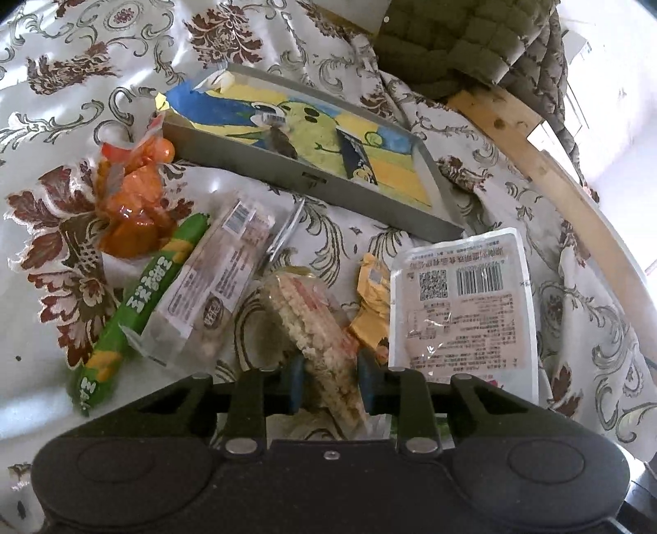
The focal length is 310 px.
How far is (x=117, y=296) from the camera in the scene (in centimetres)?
14.7

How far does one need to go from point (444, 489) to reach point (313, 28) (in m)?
0.71

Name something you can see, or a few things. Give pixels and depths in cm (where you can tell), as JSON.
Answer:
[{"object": "green stick packet", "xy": [139, 304], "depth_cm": 13.3}, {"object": "shallow grey rectangular tray", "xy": [312, 180], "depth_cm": 26.8}, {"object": "clear-wrapped puffed-rice bar", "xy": [316, 324]}, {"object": "floral bedspread", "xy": [369, 247], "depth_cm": 27.1}]

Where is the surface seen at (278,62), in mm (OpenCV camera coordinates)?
(-96, -395, 439)

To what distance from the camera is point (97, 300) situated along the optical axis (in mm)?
132

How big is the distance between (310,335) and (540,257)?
35.8 cm

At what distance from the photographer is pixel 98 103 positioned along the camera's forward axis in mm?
199

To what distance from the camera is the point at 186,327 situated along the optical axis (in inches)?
5.29

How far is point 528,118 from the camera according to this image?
0.49 m

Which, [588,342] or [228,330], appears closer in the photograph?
[228,330]

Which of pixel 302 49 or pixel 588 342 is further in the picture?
pixel 302 49

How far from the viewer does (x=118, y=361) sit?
0.391 feet

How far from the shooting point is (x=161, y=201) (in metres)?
0.19

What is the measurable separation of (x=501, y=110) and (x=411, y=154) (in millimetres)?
307

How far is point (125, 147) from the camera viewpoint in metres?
0.20

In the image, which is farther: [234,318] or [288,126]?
[288,126]

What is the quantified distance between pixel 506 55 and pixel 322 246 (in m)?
0.66

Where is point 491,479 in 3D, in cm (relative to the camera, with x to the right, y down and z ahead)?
(3.2, 3.9, 4.6)
